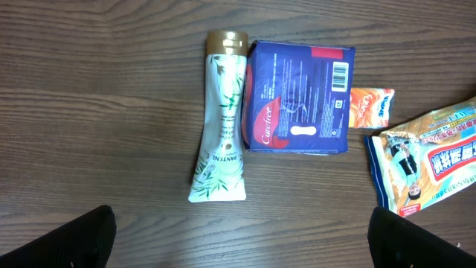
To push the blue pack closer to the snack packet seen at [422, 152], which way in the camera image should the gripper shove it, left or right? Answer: right
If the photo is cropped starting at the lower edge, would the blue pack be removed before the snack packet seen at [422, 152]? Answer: no
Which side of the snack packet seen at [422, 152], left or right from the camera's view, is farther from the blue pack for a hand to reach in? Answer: right
